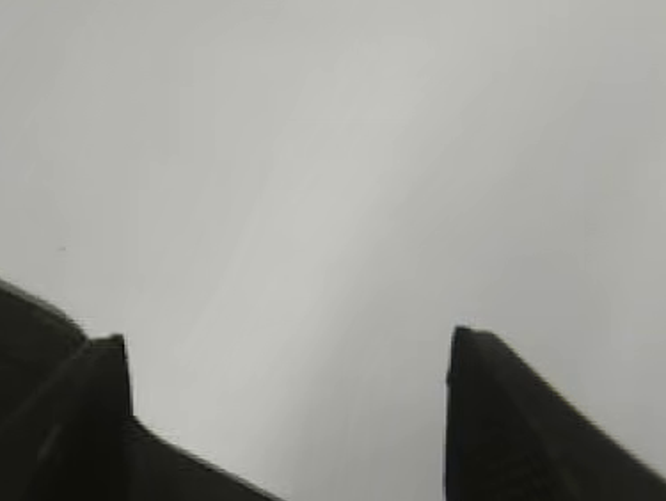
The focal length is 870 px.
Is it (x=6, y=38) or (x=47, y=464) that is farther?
(x=6, y=38)

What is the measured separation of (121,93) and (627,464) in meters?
0.310

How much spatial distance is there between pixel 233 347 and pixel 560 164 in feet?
0.500

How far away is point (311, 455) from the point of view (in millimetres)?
315

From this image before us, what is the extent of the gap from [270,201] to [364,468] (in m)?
0.109

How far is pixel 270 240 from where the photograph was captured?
0.342 metres

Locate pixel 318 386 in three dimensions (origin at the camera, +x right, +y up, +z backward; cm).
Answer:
(-0.5, -5.0, -32.4)

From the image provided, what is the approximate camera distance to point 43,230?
1.110ft

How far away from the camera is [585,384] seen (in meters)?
0.330

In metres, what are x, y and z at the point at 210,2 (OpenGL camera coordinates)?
(-0.054, 0.109, -0.379)

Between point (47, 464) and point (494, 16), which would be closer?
point (47, 464)

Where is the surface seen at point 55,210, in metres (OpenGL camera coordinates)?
(-0.110, 0.016, -0.341)

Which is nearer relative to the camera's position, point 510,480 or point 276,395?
point 510,480

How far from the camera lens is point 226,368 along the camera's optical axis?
1.063 ft

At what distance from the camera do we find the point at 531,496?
89 mm

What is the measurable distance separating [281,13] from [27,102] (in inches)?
4.53

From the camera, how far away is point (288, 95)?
1.199ft

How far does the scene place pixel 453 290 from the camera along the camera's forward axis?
340 millimetres

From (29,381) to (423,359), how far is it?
77.8 centimetres

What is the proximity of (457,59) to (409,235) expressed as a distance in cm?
8.5

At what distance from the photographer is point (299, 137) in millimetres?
359
